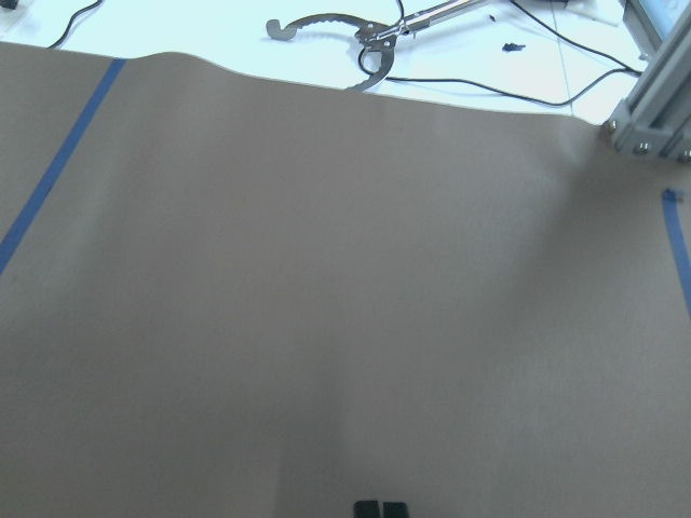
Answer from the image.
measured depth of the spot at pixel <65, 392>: 9.6 inches
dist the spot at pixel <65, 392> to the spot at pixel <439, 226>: 8.9 inches
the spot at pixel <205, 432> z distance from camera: 9.4 inches
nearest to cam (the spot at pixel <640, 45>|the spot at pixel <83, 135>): the spot at pixel <83, 135>
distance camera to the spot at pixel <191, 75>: 14.7 inches
